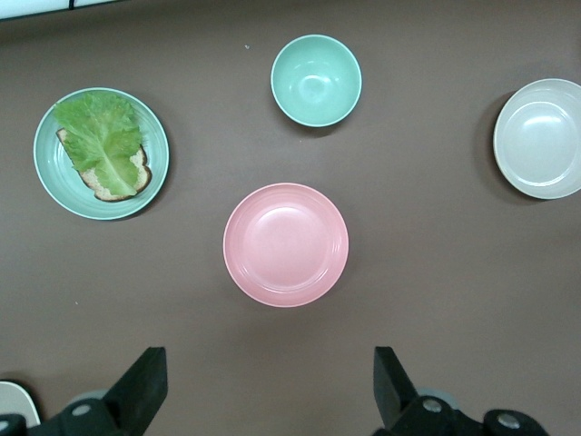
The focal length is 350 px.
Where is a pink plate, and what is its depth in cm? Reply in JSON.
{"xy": [286, 244], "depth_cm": 57.1}
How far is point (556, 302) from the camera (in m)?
0.613
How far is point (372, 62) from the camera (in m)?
0.568
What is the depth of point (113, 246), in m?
0.559
